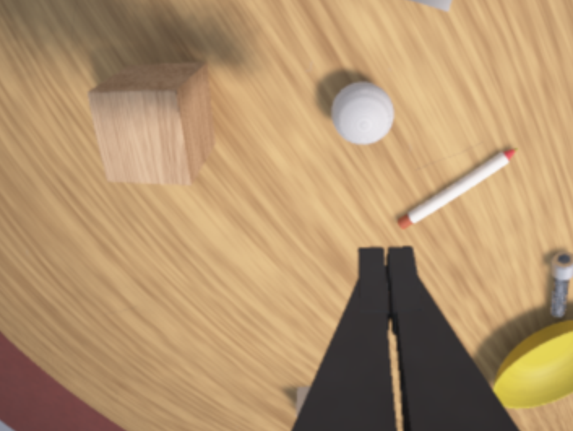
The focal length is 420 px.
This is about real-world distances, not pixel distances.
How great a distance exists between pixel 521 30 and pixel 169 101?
0.231 meters

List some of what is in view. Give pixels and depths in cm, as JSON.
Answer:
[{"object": "pen", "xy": [456, 189], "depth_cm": 29.3}, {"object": "block", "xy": [155, 122], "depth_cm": 23.1}, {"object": "bolt", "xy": [562, 272], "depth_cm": 31.7}, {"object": "ball", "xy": [362, 113], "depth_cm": 23.6}]

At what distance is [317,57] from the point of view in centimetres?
25.7

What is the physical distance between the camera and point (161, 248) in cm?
36.9

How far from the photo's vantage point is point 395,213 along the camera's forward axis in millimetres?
321

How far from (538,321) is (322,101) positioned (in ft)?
1.103

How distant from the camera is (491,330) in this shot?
39.9 cm

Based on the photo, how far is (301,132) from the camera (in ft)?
0.949

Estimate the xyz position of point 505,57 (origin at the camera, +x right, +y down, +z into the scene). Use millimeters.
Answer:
(148, -103, 239)

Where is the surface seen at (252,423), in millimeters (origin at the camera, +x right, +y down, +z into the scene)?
(-56, 299, 553)

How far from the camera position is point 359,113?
9.31 inches

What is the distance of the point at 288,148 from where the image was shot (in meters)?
0.298

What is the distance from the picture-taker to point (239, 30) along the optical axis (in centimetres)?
25.2
